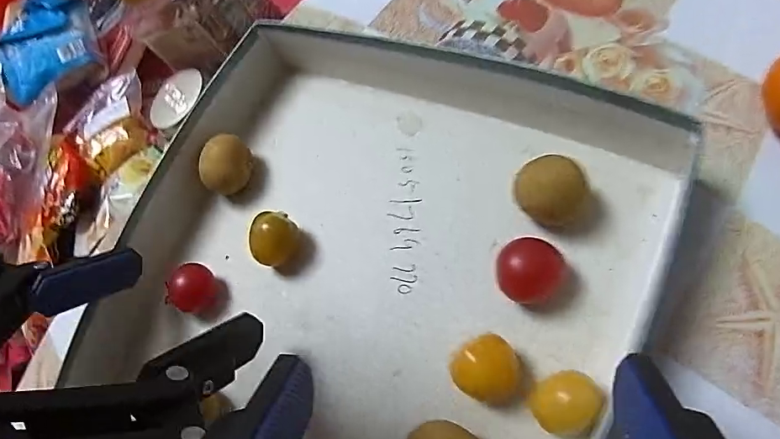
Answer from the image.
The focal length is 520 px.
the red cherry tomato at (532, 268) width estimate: 2 cm
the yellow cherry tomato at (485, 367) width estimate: 2 cm
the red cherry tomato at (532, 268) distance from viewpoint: 17 cm
